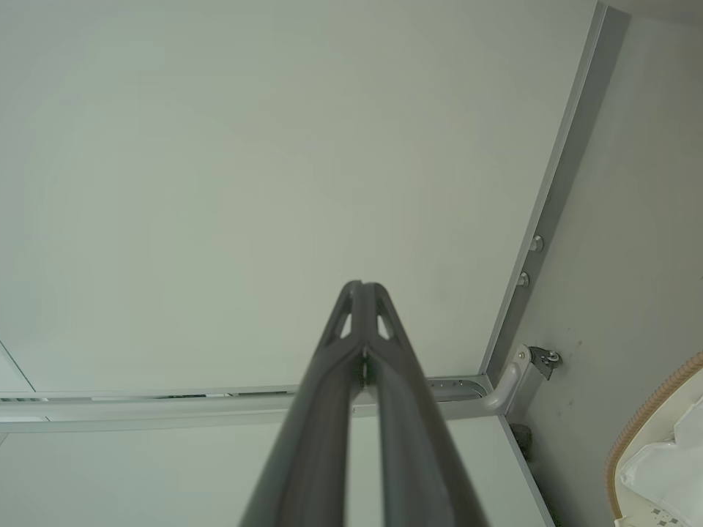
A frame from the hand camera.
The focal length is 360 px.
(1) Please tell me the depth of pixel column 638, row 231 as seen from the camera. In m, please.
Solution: About 0.55 m
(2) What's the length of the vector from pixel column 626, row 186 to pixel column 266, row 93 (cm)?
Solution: About 60 cm
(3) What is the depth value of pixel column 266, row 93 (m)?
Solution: About 0.56 m
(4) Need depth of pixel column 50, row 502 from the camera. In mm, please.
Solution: About 644 mm
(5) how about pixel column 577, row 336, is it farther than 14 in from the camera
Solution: Yes
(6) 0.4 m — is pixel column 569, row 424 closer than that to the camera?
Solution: No
